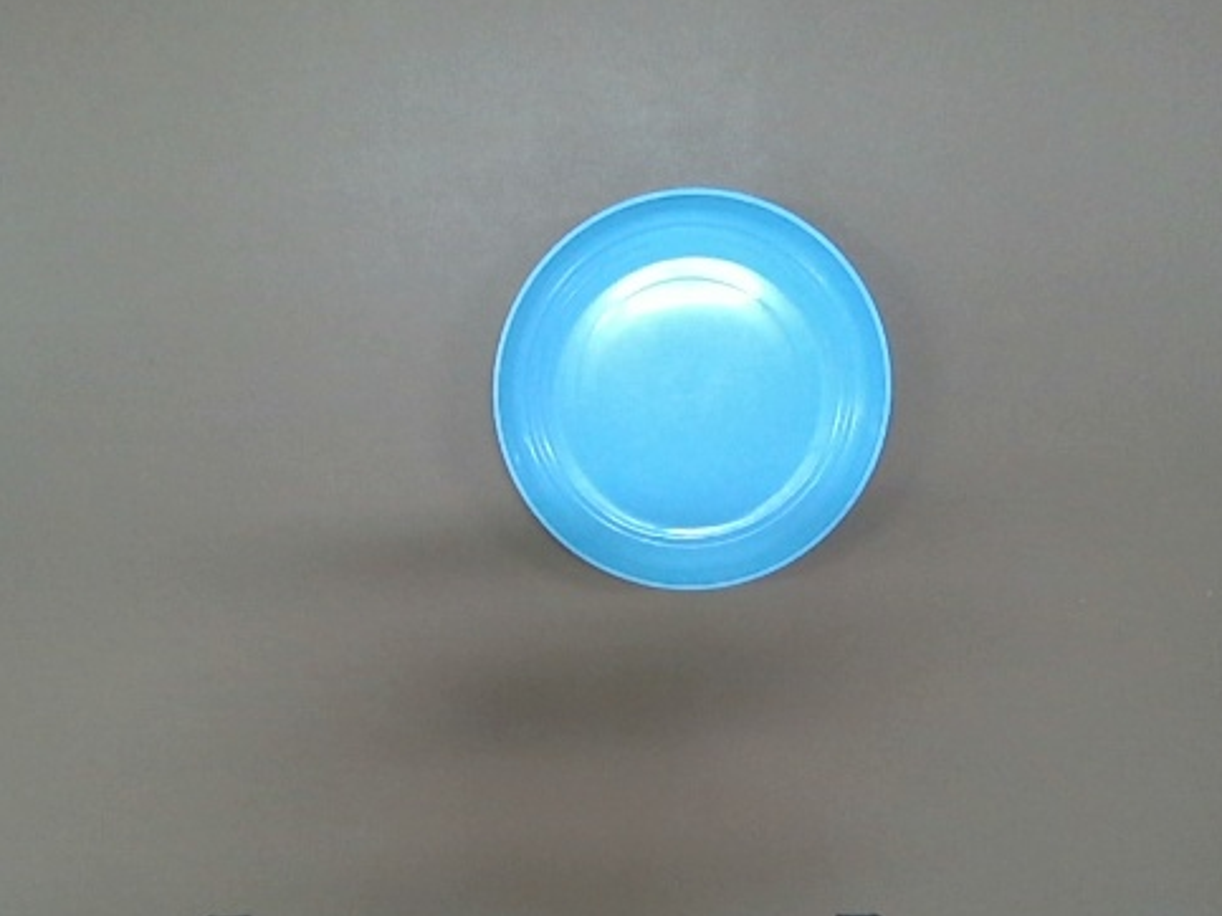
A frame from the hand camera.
The width across the blue plate seen at <694, 355> works out to 0.197 m.
The blue plate seen at <694, 355> appears at a camera distance of 0.501 m.
